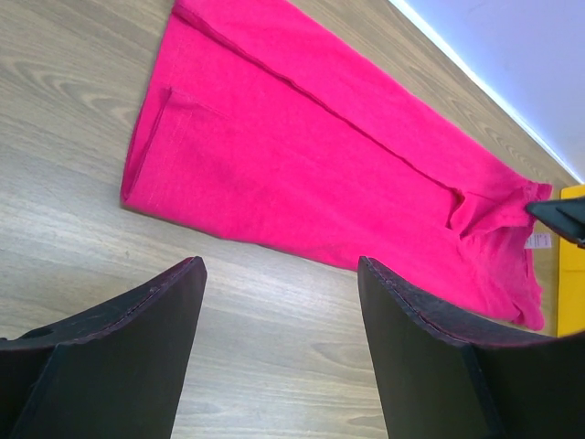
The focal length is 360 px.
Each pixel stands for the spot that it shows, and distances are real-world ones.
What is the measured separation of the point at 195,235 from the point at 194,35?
18.0cm

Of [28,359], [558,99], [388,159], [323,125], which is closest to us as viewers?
[28,359]

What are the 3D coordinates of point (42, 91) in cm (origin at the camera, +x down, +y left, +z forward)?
(-9.6, 18.2, 25.5)

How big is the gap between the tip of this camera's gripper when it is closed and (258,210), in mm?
185

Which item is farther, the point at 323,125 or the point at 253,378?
the point at 323,125

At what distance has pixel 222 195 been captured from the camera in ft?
1.032

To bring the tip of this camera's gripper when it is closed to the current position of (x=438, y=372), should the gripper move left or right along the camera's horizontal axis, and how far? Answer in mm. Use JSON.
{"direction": "right", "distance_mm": 33}

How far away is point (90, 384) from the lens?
6.6 cm

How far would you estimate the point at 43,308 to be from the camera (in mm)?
243

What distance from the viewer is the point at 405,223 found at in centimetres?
44.4

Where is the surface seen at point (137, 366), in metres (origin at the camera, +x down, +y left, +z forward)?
(0.034, 0.038, 0.086)

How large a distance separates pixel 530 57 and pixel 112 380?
66.8 centimetres

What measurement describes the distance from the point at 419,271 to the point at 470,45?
36.3 cm

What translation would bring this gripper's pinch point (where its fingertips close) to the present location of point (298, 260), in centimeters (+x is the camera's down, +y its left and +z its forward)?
(1.9, -0.9, 21.0)

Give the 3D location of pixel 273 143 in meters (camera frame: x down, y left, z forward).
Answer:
(-0.079, 0.021, 0.348)

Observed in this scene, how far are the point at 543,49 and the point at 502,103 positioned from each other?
0.356 feet

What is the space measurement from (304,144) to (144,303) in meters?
0.304

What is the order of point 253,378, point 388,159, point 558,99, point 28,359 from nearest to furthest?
point 28,359, point 253,378, point 388,159, point 558,99

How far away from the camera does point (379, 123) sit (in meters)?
0.437

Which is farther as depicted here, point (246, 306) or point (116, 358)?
point (246, 306)

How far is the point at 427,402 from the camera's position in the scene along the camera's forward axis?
74 mm

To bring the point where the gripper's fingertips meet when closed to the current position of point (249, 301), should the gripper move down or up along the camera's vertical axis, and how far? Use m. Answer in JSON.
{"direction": "down", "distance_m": 0.054}

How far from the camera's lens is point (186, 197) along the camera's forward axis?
29.6 cm

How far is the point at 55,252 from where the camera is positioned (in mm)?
250

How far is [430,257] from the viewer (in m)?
0.459

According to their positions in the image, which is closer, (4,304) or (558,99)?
(4,304)

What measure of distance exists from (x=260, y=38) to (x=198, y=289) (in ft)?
0.977
